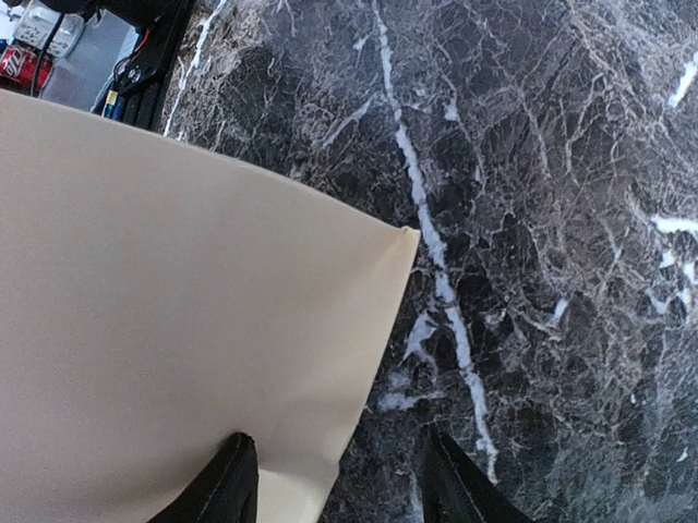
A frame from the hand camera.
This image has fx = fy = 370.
### distance from camera to the surface at (490, 275)?
about 13.5 cm

### how far away is the surface at (601, 219) from the camera in this shot
about 11.7 cm

### Verify: the surface at (155, 216) has smaller depth from the camera than the surface at (497, 385).
yes

### What's the distance between the surface at (155, 216) and the surface at (490, 275)?
about 11.7 cm

### Any idea how far the surface at (642, 327) is from the surface at (601, 219)?
about 4.4 cm

### Can you see whether the surface at (642, 327) or the surface at (230, 142) is farther from the camera?
the surface at (230, 142)

### Is the surface at (377, 417) less than 6.2 cm from the camera?
no

